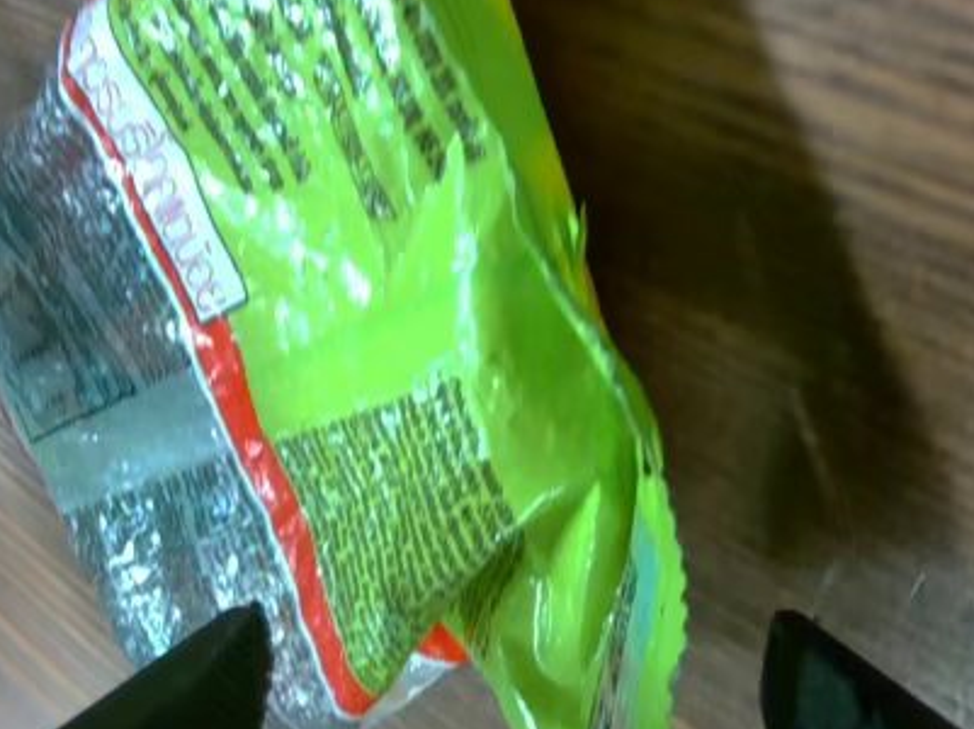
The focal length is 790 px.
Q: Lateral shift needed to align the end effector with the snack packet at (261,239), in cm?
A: It comes to 3.1cm to the left.
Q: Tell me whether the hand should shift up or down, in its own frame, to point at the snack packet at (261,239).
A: Move up.
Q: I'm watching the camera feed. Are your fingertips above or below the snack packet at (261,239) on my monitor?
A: In the frame, the fingertips are below the snack packet at (261,239).
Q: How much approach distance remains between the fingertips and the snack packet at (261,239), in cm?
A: 2.2cm along the approach axis.
